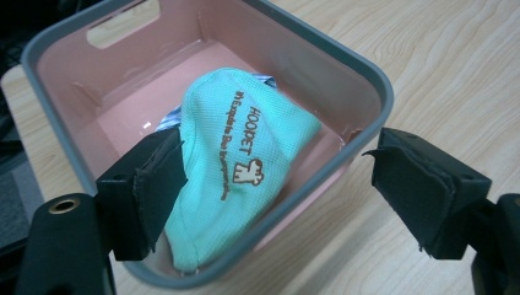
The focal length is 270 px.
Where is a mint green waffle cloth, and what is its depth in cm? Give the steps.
Position in the image: (248, 130)
Edges: (169, 241), (268, 86)
Span in pixels = sqrt((268 - 169)**2 + (241 - 86)**2) = 184 px
True span ~ 15.6 cm
Depth = focal length * true span / span in pixels = 270 * 15.6 / 184 = 22.9 cm
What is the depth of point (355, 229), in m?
0.22
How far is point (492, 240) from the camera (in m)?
0.06
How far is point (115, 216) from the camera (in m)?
0.07
